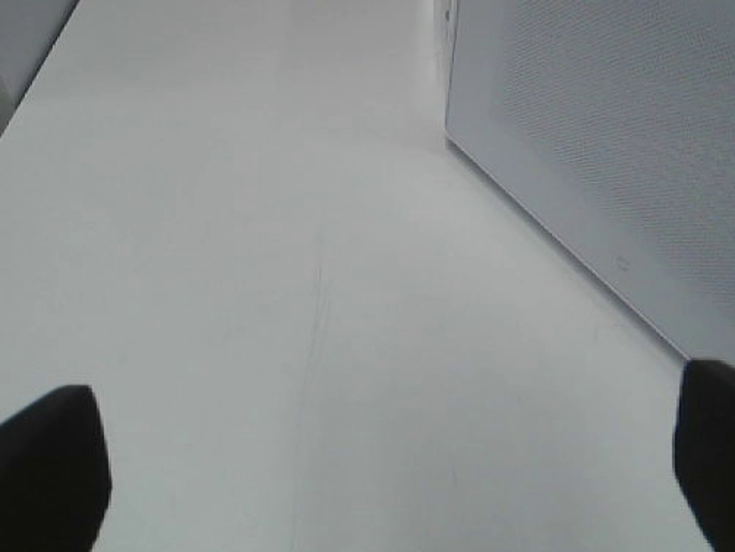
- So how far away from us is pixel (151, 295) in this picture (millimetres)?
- 471 millimetres.
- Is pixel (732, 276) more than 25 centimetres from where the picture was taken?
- Yes.
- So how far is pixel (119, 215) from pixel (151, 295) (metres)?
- 0.079 metres.
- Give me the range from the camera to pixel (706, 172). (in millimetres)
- 346 millimetres.
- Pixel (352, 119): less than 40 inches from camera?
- Yes.
